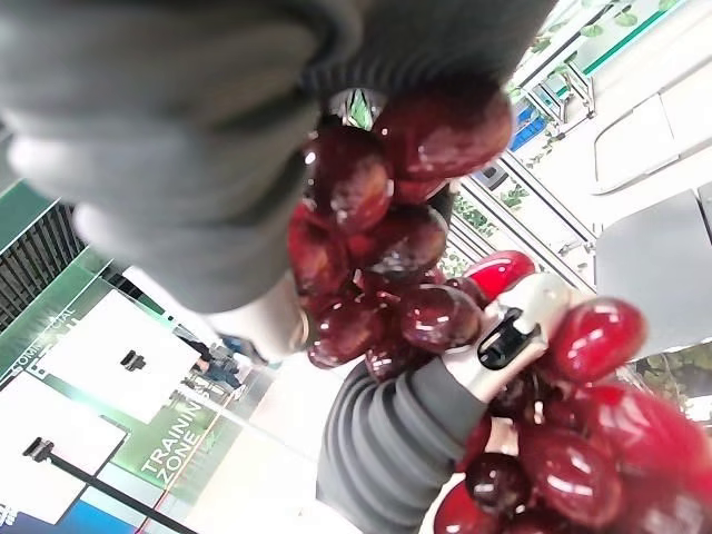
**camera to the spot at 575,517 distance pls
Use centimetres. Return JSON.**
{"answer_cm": 12}

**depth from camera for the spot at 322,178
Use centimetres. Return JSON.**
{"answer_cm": 9}

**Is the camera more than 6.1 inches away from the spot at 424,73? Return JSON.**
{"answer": false}

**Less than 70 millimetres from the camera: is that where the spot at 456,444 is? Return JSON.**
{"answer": false}

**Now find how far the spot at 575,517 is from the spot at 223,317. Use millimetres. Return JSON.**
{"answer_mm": 136}

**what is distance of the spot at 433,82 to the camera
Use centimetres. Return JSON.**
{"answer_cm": 7}

